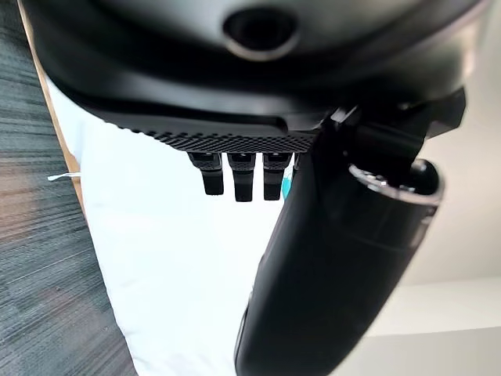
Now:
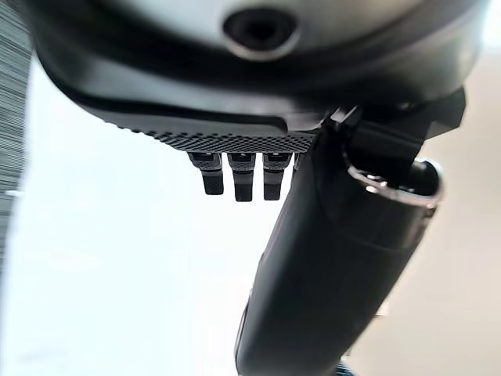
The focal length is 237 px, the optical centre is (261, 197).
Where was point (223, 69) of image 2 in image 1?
on the gripper
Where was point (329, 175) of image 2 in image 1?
on the gripper
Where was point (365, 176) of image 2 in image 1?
on the gripper
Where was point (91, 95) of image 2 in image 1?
on the gripper
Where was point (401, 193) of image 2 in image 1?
on the gripper
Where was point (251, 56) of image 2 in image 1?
on the gripper
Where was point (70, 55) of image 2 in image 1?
on the gripper
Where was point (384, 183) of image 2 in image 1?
on the gripper
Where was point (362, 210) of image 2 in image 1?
on the gripper
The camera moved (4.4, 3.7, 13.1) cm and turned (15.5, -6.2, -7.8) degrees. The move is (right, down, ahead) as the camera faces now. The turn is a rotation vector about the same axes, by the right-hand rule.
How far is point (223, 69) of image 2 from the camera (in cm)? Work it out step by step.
In image 1: it moves with the camera, so can't triangulate
Estimated depth ≈ 4.8 cm
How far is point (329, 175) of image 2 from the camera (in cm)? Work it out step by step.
In image 1: it moves with the camera, so can't triangulate
Estimated depth ≈ 5.9 cm
